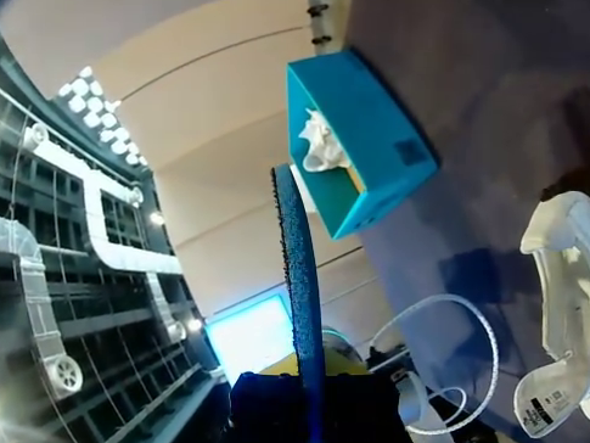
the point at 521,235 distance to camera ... 0.24 m
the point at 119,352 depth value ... 3.96 m
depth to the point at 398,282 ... 0.72 m
